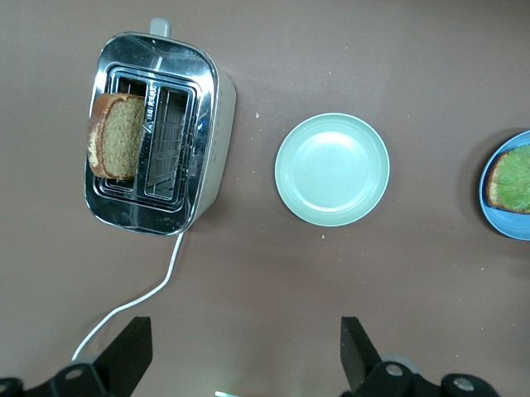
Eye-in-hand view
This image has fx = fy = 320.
Operator: Tell me how far into the scene the bread slice at pixel (x=117, y=119) sits, measured from the camera.
Robot: 37.2cm
Operator: The toaster at pixel (x=188, y=93) or the pale mint-green plate at pixel (x=332, y=171), farther from camera?
Robot: The pale mint-green plate
Operator: The pale mint-green plate at pixel (x=332, y=171): how wide?
Robot: 19.8cm
Operator: Compute the depth of the blue plate at pixel (x=514, y=225) in camera coordinates.
Robot: 57.8cm
